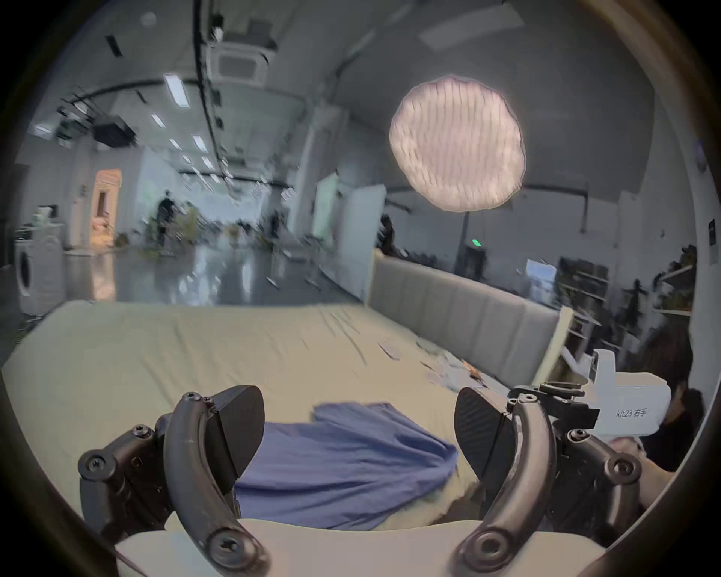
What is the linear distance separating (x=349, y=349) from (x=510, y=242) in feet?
23.000

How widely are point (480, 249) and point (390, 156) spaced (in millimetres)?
5147

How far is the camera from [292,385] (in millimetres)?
566

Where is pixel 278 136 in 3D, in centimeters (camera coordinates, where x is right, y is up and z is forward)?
(-309.2, 572.8, 627.5)

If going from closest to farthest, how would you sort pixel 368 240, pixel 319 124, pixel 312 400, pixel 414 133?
pixel 312 400, pixel 414 133, pixel 368 240, pixel 319 124

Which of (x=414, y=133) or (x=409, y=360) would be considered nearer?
(x=409, y=360)

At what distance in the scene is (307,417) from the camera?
18.15 inches

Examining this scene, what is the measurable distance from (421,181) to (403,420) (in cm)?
137.3

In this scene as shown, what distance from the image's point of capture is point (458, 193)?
3.896 feet

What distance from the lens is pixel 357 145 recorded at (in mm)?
6868

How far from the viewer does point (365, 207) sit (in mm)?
3316

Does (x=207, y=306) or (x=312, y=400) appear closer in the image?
(x=312, y=400)

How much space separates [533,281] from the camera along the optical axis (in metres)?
5.054

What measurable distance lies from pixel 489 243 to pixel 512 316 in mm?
6860

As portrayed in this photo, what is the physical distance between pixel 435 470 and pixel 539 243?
279.01 inches

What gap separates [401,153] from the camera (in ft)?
3.986

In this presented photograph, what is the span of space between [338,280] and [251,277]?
1.621 metres

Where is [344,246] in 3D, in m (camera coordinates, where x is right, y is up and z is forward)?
(-0.292, 0.790, 3.855)

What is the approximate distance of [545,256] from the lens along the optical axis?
15.422 ft

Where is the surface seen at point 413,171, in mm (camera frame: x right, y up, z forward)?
(353, 792, 1275)

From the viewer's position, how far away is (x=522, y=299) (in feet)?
2.325

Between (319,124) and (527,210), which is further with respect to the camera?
(527,210)

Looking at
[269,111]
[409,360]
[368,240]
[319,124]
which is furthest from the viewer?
[269,111]
